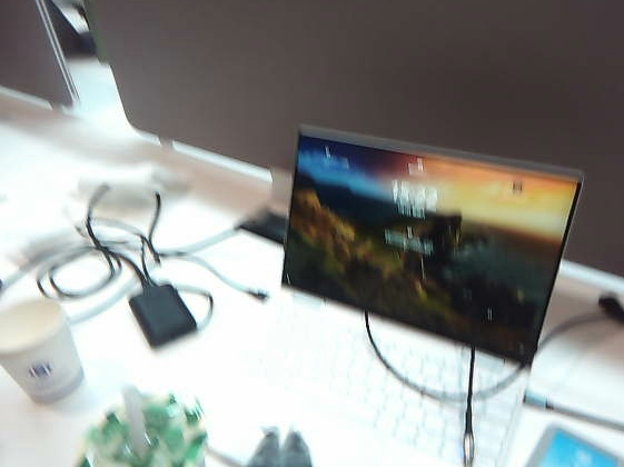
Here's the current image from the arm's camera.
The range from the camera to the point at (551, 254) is 45.9 cm.
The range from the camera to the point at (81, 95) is 131.8 cm.
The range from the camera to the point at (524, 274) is 47.5 cm.
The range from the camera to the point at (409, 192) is 51.8 cm.
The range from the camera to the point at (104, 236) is 76.3 cm.
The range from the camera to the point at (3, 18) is 114.0 cm.
